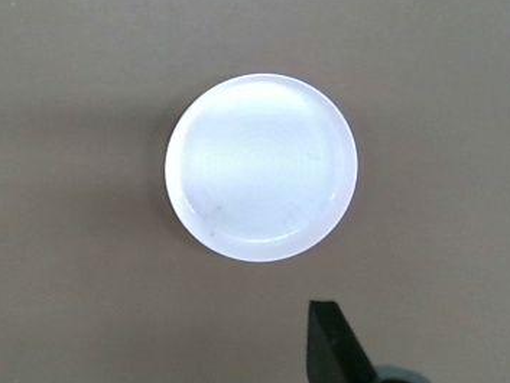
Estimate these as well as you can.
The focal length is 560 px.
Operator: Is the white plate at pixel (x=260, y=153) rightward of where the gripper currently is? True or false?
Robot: true
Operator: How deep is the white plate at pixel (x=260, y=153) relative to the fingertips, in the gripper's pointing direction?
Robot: Looks like 0.383 m.
